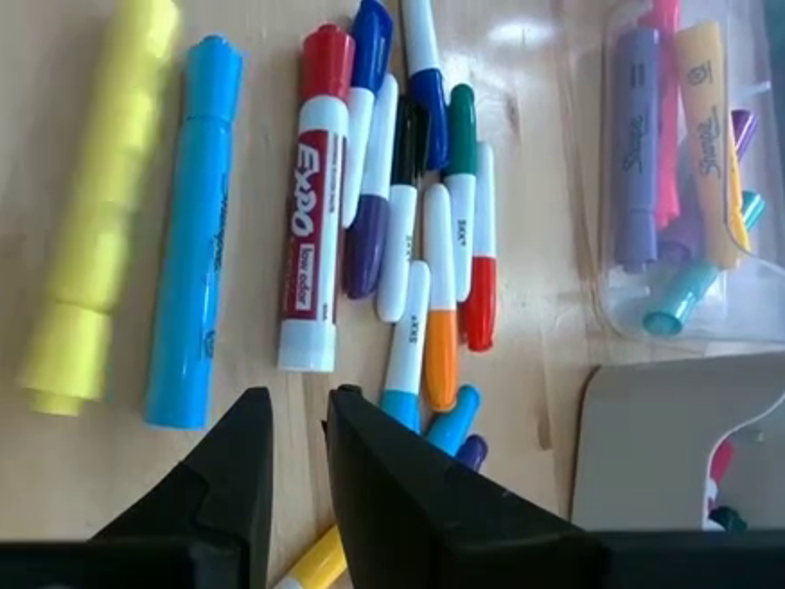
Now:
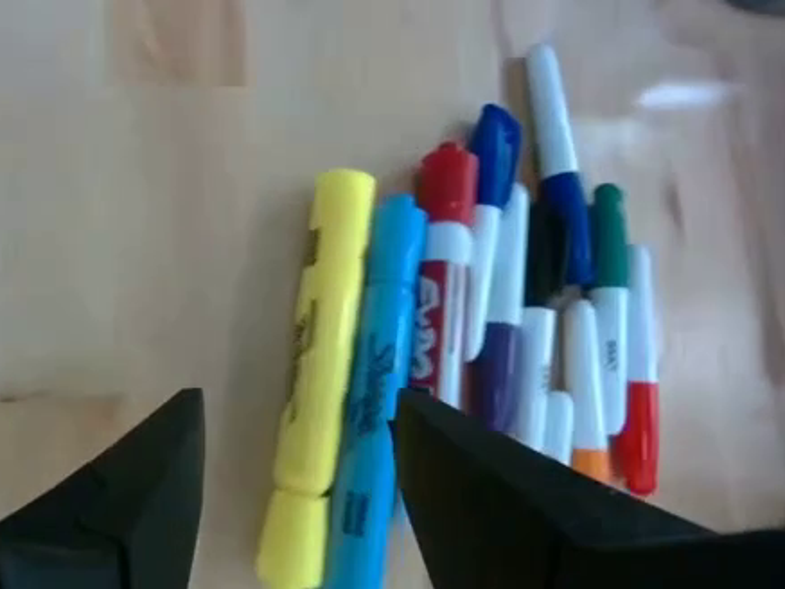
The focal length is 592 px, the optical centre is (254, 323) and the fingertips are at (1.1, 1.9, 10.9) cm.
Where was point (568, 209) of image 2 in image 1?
[430, 102]
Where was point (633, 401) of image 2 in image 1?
[477, 272]
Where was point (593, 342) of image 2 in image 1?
[447, 220]
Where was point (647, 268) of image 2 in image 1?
[491, 164]
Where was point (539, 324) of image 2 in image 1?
[404, 199]
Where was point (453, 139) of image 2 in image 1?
[333, 22]
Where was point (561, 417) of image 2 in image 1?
[420, 282]
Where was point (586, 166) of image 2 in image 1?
[446, 71]
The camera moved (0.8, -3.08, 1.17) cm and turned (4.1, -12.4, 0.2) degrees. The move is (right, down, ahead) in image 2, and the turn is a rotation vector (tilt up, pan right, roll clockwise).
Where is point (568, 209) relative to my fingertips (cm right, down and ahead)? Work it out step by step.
Match in image 1: (430, 102)
Lens distortion: small
Corrected for the turn = (430, 102) rotated by (-4.1, 12.4, -0.2) degrees = (574, 130)
Shift in y = 130 - 209 = -79 px
Pixels from centre = 130 - 323 = -193 px
Depth = (focal length · move down - pixels from centre · move ahead) / shift = (592 · (-3.08) - (-193) · 1.17) / (-79) = (-1823.36 - (-225.81)) / (-79) = -1597.55 / (-79) = 20.2 cm
Right of the camera = (x - centre x) · depth / focal length = (568 - 254) · 20.2 / 592 = 10.7 cm
Down from the camera = (y - centre y) · depth / focal length = (209 - 323) · 20.2 / 592 = -3.9 cm
From the fingertips = (right, down, depth) - fingertips = (10.7, -3.9, 20.2) - (1.1, 1.9, 10.9) = (9.6, -5.8, 9.3) cm
Between the fingers? no
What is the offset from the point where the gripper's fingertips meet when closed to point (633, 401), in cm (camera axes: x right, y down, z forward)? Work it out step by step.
Match in image 1: (477, 272)
Lens distortion: small
Corrected for the turn = (477, 272) rotated by (-4.1, 12.4, -0.2) degrees = (638, 310)
Shift in y = 310 - 401 = -91 px
Pixels from centre = 310 - 323 = -13 px
Depth = (focal length · move down - pixels from centre · move ahead) / shift = (592 · (-3.08) - (-13) · 1.17) / (-91) = (-1823.36 - (-15.21)) / (-91) = -1808.15 / (-91) = 19.9 cm
Right of the camera = (x - centre x) · depth / focal length = (633 - 254) · 19.9 / 592 = 12.7 cm
Down from the camera = (y - centre y) · depth / focal length = (401 - 323) · 19.9 / 592 = 2.6 cm
From the fingertips = (right, down, depth) - fingertips = (12.7, 2.6, 19.9) - (1.1, 1.9, 10.9) = (11.6, 0.7, 9.0) cm
Between the fingers? no
